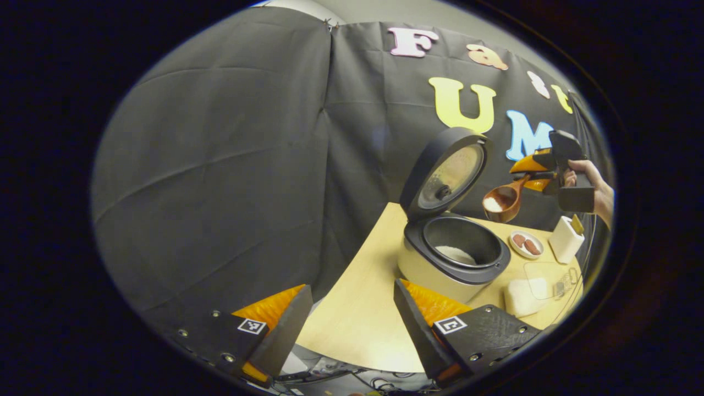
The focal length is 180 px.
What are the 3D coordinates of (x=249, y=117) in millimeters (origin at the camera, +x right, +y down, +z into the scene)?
(-377, -350, 489)

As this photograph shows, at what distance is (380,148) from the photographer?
33.19 inches

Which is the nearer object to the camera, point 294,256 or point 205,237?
point 205,237

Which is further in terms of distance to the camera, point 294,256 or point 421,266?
point 294,256

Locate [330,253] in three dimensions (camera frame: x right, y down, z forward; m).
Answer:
(-0.152, 0.379, 1.109)

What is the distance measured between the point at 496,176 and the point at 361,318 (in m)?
0.916

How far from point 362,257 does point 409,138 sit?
0.649 meters

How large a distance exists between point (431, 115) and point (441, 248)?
681mm

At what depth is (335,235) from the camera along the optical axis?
1127 millimetres

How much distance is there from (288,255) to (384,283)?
1.737ft

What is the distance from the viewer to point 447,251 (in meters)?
0.458

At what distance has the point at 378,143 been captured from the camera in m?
0.836

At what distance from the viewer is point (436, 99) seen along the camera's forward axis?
2.120 ft

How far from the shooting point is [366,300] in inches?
15.04

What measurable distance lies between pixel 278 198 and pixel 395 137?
63.6 centimetres

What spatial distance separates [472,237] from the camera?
1.403ft

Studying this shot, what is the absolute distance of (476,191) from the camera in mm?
742

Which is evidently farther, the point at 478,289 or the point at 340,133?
the point at 340,133

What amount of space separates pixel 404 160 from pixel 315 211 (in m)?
0.542

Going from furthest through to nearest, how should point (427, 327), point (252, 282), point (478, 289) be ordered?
point (252, 282)
point (478, 289)
point (427, 327)

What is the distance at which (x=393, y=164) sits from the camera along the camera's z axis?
0.861 meters

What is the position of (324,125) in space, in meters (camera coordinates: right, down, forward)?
(-0.149, -0.447, 0.812)

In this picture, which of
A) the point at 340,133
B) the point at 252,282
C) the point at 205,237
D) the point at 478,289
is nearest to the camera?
the point at 478,289
